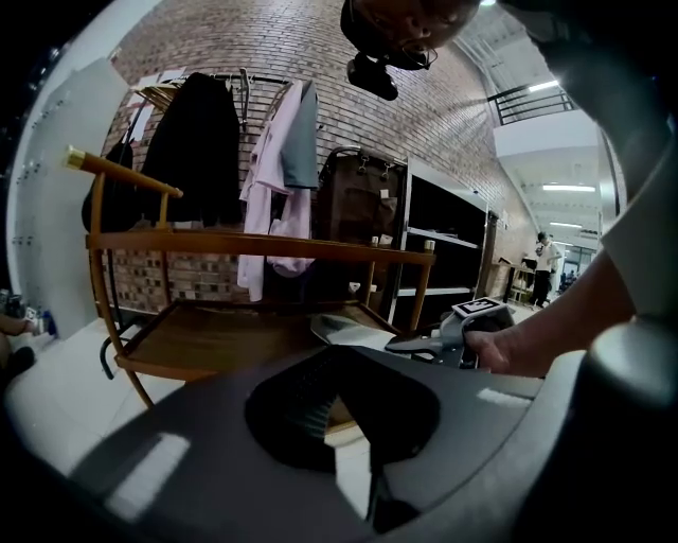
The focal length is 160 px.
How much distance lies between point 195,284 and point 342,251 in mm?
1025

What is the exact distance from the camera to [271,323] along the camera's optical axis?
1.345 ft

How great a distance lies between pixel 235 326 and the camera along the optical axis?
1.217 feet

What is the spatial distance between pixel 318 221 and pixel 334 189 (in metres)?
0.229

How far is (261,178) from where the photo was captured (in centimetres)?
41.3

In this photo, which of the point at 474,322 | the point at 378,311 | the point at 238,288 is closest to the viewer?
the point at 474,322

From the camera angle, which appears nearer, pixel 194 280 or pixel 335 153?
pixel 335 153

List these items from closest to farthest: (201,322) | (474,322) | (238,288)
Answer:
(474,322)
(201,322)
(238,288)

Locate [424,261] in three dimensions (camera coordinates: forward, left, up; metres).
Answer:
(0.294, -0.171, 0.014)

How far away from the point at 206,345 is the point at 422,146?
1822 millimetres

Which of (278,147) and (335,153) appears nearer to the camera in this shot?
(278,147)

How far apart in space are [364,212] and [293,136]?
1.186 feet

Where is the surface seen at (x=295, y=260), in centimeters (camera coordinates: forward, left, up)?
(56.0, 15.5, 2.9)

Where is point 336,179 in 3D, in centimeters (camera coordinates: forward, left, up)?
(58.3, 0.8, 35.1)

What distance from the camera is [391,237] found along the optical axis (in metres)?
0.639

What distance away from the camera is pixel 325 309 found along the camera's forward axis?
529mm

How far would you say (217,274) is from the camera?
0.805m

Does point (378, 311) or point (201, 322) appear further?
point (378, 311)

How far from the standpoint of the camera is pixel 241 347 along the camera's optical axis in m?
0.303

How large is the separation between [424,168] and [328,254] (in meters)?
0.712

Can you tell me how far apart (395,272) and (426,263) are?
1.221ft

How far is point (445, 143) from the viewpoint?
1.196 metres

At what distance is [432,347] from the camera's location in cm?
18.9
